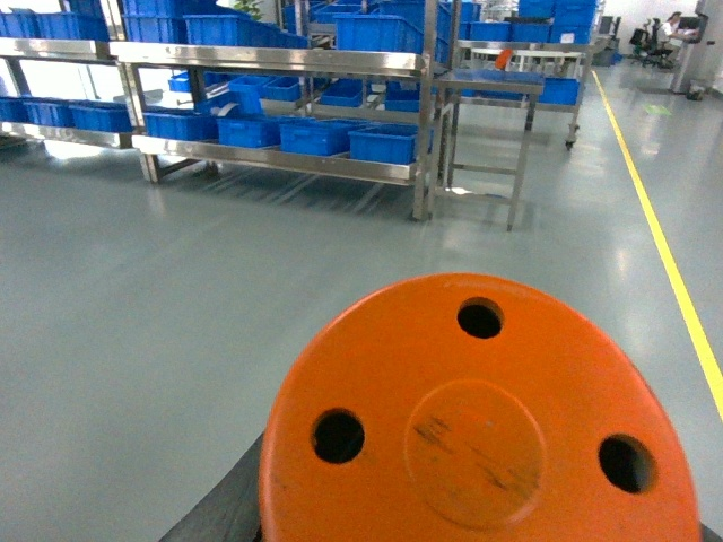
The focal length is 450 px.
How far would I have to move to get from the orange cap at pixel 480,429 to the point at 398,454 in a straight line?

1.4 centimetres

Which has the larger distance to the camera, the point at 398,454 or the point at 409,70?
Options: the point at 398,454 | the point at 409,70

the point at 409,70

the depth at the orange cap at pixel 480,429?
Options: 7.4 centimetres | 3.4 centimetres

7.4 centimetres

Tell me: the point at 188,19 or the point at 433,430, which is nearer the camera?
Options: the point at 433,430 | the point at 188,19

the point at 433,430

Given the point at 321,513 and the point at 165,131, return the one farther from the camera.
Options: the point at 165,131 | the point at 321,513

the point at 165,131

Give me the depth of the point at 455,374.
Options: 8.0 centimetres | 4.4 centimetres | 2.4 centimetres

8.0 centimetres

